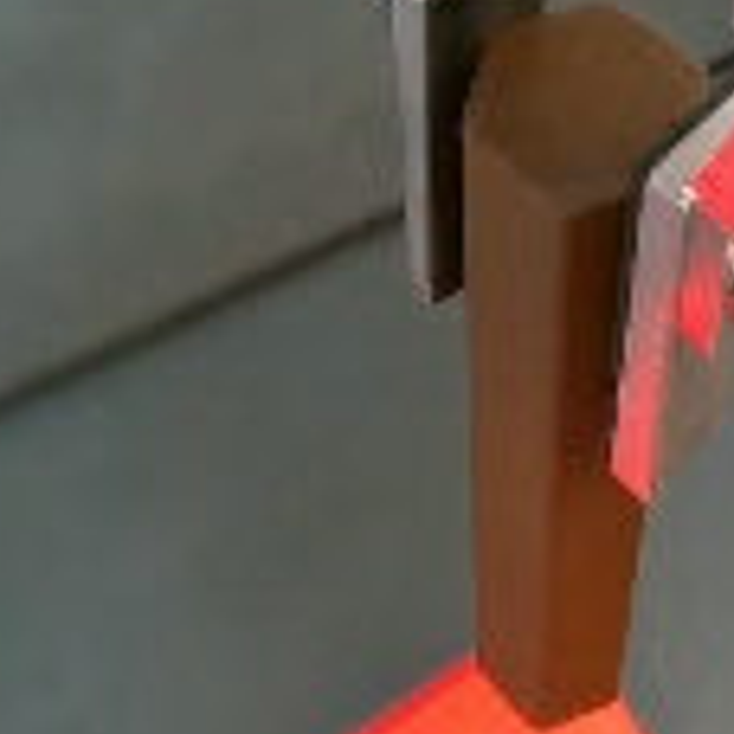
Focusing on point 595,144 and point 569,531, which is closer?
point 595,144

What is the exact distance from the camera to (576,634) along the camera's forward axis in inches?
7.38

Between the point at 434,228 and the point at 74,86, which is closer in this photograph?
the point at 434,228

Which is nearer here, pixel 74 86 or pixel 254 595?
pixel 254 595

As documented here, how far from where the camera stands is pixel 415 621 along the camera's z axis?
358 mm

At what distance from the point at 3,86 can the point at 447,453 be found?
0.192 meters

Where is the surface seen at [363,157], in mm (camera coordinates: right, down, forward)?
(0, -66, 446)

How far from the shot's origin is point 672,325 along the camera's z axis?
12.7cm

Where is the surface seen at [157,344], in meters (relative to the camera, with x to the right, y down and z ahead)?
(-0.083, -0.006, 0.425)

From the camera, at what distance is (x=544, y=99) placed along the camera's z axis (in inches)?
5.55

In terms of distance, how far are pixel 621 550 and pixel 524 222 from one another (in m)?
0.062

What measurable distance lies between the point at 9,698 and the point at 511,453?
0.248 meters

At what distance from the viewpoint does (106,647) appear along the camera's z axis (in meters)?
0.359

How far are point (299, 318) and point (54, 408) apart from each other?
99 mm

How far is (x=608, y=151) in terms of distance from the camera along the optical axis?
0.441 ft

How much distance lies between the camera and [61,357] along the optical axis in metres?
0.413

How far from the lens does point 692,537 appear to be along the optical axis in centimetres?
36.9

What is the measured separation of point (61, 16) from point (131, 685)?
7.41 inches

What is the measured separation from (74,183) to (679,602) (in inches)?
10.14

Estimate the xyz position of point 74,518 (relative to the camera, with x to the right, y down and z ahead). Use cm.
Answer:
(-10.7, 4.3, 38.6)

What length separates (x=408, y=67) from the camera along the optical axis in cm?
14.9

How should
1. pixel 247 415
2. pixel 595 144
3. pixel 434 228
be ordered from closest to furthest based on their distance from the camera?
pixel 595 144
pixel 434 228
pixel 247 415

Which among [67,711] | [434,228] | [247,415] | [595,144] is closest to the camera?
[595,144]
